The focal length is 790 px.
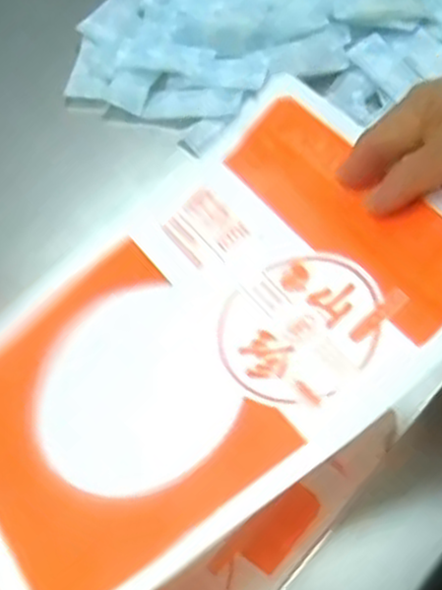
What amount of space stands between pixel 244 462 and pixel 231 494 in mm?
14

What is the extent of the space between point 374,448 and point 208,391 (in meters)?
0.100

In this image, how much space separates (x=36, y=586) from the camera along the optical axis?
305 millimetres

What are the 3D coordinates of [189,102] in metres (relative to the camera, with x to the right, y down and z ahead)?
(-0.022, -0.129, 0.555)

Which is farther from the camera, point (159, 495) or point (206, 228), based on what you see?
point (206, 228)

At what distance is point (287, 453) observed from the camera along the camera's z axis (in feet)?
1.026

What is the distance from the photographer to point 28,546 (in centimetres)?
31.6

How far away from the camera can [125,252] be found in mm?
382

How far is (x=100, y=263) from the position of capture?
379 mm

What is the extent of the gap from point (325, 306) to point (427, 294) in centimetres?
4.3

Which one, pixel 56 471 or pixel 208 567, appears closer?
pixel 56 471

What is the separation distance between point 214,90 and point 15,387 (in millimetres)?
281

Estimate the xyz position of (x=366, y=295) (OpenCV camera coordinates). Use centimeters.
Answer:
(6.2, 0.1, 33.6)

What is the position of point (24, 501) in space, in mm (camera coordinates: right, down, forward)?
(-84, 88, 326)

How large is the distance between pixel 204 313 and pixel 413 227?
9.7 cm

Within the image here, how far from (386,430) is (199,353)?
0.107 meters

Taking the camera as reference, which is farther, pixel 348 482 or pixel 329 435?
pixel 348 482

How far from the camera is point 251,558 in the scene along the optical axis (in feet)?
1.197

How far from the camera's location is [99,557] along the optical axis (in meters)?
0.307

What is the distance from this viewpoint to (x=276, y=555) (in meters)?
0.364

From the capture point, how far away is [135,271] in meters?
0.375
